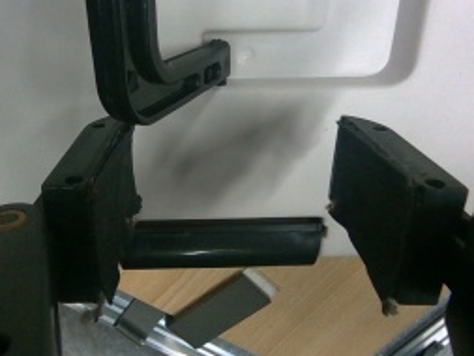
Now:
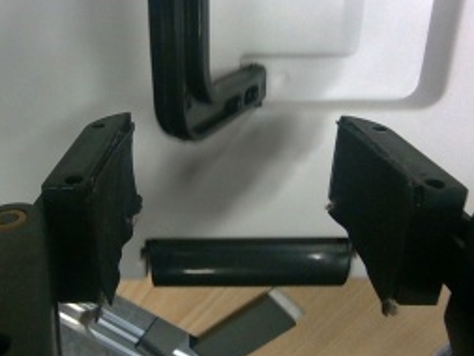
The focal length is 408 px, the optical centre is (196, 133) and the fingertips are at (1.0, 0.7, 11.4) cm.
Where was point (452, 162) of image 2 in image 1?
[423, 139]
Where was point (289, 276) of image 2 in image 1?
[263, 257]
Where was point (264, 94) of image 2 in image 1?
[228, 72]
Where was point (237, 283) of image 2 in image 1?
[207, 265]
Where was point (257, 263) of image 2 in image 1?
[228, 244]
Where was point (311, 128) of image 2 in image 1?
[281, 108]
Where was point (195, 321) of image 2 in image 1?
[171, 300]
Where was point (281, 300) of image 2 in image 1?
[256, 279]
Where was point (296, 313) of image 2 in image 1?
[271, 291]
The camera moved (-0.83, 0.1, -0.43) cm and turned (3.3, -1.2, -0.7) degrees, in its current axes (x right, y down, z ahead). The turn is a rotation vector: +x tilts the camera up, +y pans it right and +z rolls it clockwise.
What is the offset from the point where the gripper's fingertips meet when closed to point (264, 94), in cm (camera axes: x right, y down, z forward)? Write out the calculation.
Same point in image 1: (228, 72)
Lens distortion: small
With the camera's turn undone = (228, 72) rotated by (-3.3, 1.2, 0.7) degrees = (237, 96)
Parallax in x = 237 − 264 = -27 px
Pixels from centre = 237 − 196 = 41 px
Depth = (focal length × move right − pixels from centre × move ahead) / parallax = (408 × (-0.83) − 41 × (-0.43)) / (-27) = (-338.64 − (-17.63)) / (-27) = -321.01 / (-27) = 11.9 cm
Right of the camera = (x − centre x) × depth / focal length = (264 − 196) × 11.9 / 408 = 2.0 cm
Down from the camera = (y − centre y) × depth / focal length = (94 − 133) × 11.9 / 408 = -1.1 cm
Offset = (right, down, depth) − fingertips = (2.0, -1.1, 11.9) − (1.0, 0.7, 11.4) = (1.0, -1.8, 0.5) cm
Between the fingers? maybe
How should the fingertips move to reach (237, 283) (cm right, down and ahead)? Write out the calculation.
Same point in image 1: (207, 265)
Lens distortion: small
With the camera's turn undone = (207, 265) rotated by (-3.3, 1.2, 0.7) degrees = (214, 292)
Parallax in x = 214 − 237 = -23 px
Pixels from centre = 214 − 196 = 18 px
Depth = (focal length × move right − pixels from centre × move ahead) / parallax = (408 × (-0.83) − 18 × (-0.43)) / (-23) = (-338.64 − (-7.74)) / (-23) = -330.9 / (-23) = 14.4 cm
Right of the camera = (x − centre x) × depth / focal length = (237 − 196) × 14.4 / 408 = 1.4 cm
Down from the camera = (y − centre y) × depth / focal length = (283 − 133) × 14.4 / 408 = 5.3 cm
Offset = (right, down, depth) − fingertips = (1.4, 5.3, 14.4) − (1.0, 0.7, 11.4) = (0.4, 4.6, 3.0) cm
Between the fingers? no
